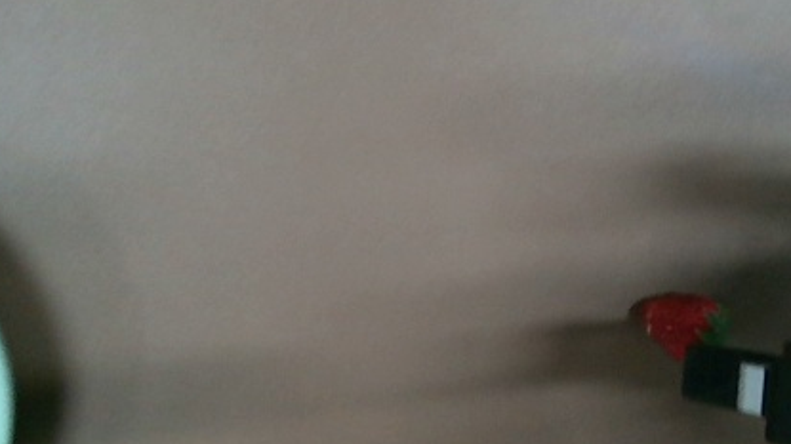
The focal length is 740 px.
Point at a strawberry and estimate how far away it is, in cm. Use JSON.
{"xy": [677, 319], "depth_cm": 30.3}
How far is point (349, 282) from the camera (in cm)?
32.2
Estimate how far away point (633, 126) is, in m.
0.318
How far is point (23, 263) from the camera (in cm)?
30.7
